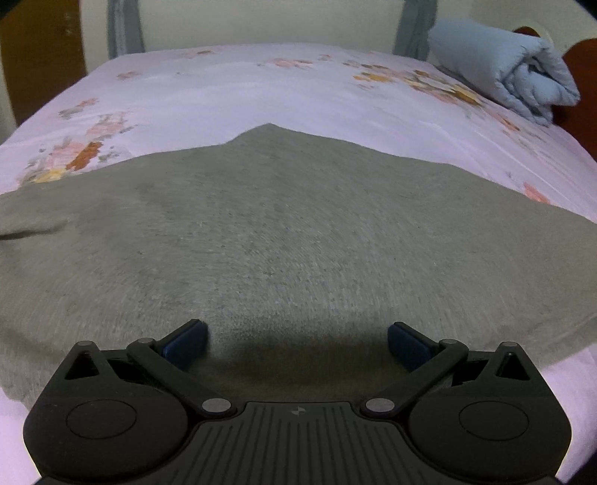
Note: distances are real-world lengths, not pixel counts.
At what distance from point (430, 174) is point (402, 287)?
0.15m

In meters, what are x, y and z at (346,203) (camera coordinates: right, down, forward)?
(0.035, -0.041, 0.203)

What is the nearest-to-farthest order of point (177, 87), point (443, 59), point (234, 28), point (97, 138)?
point (97, 138) < point (177, 87) < point (443, 59) < point (234, 28)

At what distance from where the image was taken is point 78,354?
0.07m

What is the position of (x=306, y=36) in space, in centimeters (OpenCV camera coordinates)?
(4.4, -129.0, 124.9)

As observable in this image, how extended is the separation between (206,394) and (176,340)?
0.05 metres

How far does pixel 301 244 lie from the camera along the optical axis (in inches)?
6.87

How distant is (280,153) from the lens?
0.752ft

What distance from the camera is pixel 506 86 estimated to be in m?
0.61

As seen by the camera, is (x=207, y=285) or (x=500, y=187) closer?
(x=207, y=285)

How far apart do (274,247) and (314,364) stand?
75mm

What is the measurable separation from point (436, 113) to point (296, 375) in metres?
0.49

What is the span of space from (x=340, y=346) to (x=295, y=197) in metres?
0.11

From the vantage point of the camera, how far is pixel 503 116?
0.55 meters

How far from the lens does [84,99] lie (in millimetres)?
444

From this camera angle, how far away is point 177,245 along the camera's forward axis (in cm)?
16.4

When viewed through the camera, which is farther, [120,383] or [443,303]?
[443,303]

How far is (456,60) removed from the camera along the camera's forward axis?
2.472 ft

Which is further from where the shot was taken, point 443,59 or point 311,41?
point 311,41

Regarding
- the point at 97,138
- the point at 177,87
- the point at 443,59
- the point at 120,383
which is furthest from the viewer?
the point at 443,59

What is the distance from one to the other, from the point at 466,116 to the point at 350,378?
0.57 m

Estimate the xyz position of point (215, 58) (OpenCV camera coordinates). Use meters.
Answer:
(-0.242, -0.576, 0.629)

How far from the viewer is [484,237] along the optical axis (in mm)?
202
